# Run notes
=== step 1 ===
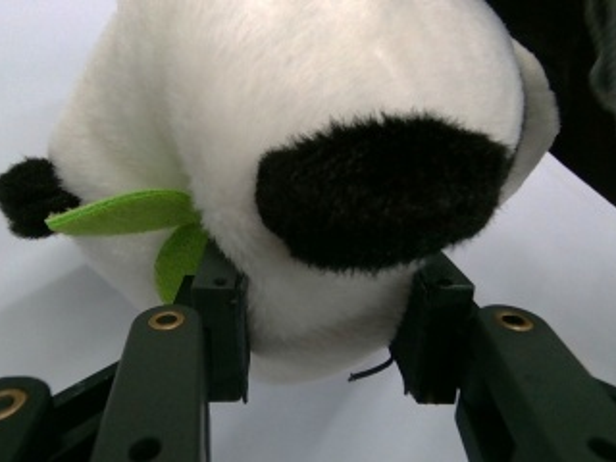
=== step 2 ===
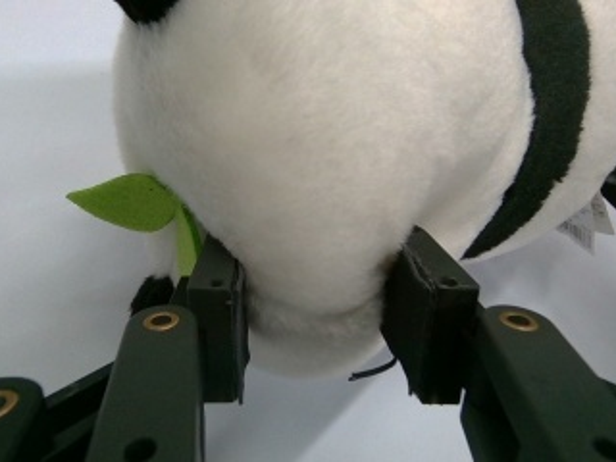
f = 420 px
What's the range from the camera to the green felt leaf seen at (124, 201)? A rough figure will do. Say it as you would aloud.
ninety-four millimetres
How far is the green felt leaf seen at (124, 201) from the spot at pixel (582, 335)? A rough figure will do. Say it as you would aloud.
two hundred ninety-nine millimetres
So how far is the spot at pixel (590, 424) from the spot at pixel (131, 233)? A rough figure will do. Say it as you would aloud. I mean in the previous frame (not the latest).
ninety-nine millimetres
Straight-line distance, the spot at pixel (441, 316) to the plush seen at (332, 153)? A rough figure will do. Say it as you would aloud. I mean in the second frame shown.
forty millimetres
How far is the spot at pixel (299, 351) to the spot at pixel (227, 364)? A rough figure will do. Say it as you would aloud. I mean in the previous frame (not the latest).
thirty-three millimetres
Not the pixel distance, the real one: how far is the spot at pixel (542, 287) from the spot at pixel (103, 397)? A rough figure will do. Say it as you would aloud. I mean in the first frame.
three hundred thirty-two millimetres
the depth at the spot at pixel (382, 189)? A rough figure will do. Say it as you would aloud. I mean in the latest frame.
eighty-one millimetres
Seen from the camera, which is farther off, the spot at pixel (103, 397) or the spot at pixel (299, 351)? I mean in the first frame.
the spot at pixel (299, 351)
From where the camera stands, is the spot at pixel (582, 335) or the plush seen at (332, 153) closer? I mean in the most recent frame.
the plush seen at (332, 153)
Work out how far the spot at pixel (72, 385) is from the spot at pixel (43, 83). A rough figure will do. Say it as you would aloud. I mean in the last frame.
one hundred sixty-eight millimetres
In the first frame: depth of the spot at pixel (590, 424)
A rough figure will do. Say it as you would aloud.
fifty-one millimetres
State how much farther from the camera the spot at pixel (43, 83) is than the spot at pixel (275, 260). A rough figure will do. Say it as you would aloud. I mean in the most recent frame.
ninety-three millimetres
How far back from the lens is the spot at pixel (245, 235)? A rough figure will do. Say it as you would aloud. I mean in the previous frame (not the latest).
eighty-six millimetres
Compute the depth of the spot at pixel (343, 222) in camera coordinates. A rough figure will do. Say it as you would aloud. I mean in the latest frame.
eighty millimetres
